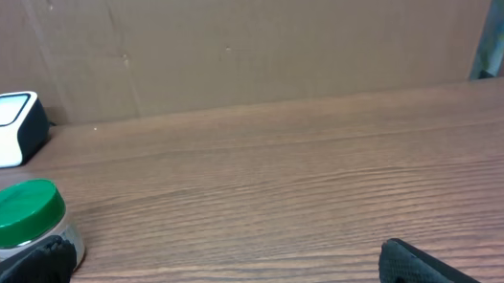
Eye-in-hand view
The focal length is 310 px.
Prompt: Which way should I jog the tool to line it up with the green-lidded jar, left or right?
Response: Left, that's it.

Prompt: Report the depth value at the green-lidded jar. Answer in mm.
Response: Estimated at 258 mm.

